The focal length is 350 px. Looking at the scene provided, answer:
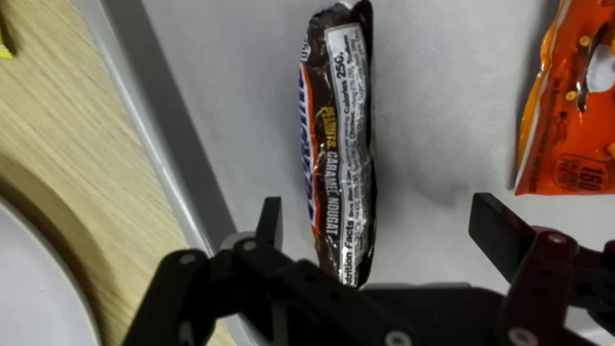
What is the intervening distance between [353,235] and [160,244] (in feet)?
0.374

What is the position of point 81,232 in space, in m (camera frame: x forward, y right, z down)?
(0.200, -0.130, 0.036)

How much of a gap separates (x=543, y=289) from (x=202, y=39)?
157 millimetres

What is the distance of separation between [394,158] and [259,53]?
8.1 centimetres

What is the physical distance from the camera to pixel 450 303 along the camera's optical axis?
3.39 inches

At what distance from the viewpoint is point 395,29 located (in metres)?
0.154

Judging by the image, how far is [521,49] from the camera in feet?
0.505

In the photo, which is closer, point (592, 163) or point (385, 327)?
point (385, 327)

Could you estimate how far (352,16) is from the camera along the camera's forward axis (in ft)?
0.424

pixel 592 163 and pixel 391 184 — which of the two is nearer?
pixel 592 163

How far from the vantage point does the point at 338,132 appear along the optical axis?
0.475 feet

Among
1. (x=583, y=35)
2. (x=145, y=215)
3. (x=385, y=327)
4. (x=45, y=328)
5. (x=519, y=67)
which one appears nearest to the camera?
(x=385, y=327)

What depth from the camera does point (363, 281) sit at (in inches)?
6.45

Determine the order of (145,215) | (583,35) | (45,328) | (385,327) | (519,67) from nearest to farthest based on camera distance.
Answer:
(385,327) → (583,35) → (519,67) → (145,215) → (45,328)

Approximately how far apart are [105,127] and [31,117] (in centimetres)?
3.9

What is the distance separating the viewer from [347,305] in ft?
0.256

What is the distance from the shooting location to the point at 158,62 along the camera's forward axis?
16.2cm

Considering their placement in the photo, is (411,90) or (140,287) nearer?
(411,90)

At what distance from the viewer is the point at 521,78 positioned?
0.157 metres

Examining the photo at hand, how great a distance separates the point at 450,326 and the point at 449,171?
0.107 m

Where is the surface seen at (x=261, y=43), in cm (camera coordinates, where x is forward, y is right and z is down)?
(15.9, -2.3, -5.7)

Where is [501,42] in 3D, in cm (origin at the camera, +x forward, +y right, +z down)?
(15.3, 8.3, -5.6)

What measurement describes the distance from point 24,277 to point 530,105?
0.939 ft
